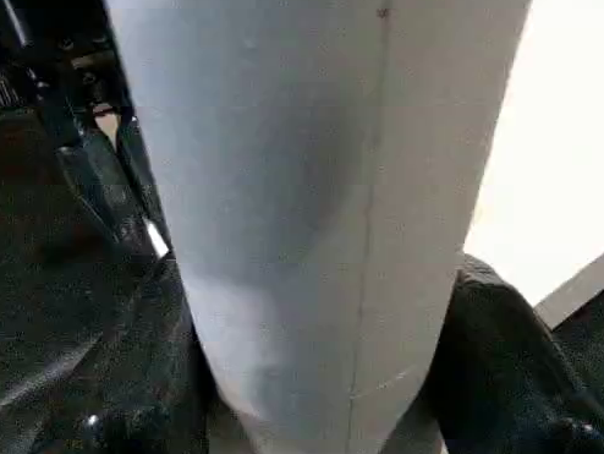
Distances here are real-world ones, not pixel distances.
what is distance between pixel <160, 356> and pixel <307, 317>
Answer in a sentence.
A straight line from pixel <160, 356> to pixel <307, 317> would be 2 cm long.

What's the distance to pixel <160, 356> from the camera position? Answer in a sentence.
Seen from the camera, pixel <160, 356> lies at a depth of 7 cm.

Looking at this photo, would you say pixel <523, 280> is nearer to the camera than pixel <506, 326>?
no

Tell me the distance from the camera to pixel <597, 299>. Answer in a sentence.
Looking through the camera, pixel <597, 299> is about 18 cm away.

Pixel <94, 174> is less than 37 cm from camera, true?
yes

